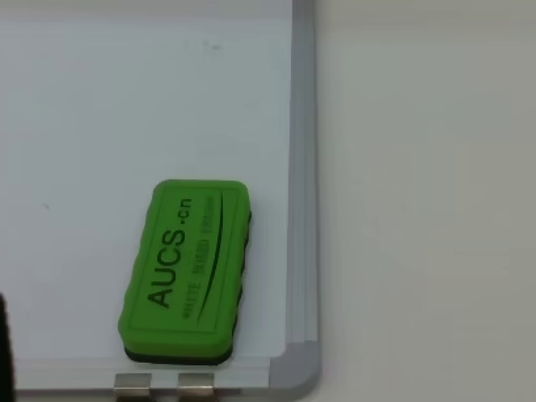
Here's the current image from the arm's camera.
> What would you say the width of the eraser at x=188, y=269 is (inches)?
2.3 in
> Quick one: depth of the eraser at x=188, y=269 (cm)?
42.4 cm
